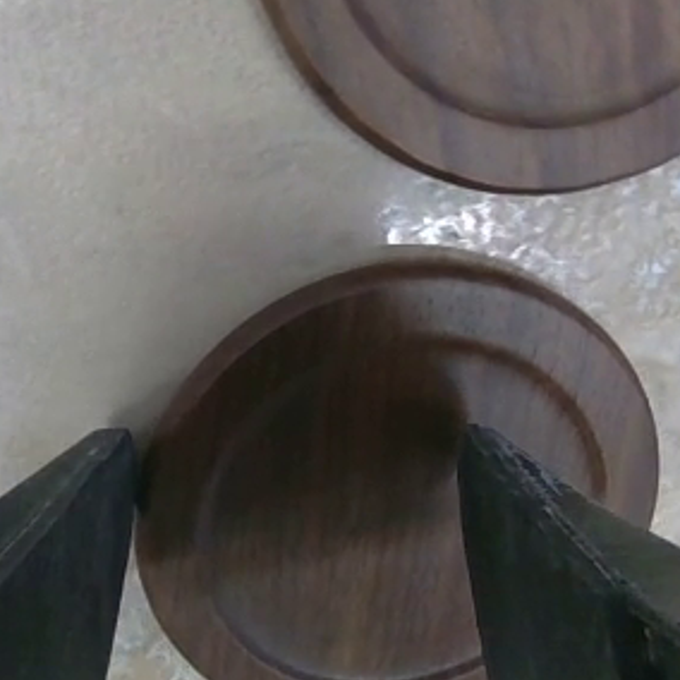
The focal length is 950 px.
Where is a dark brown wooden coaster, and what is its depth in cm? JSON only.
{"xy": [298, 535], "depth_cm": 15.8}
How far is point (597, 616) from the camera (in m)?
0.080
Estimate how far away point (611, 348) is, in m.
0.154
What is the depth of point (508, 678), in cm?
11.5
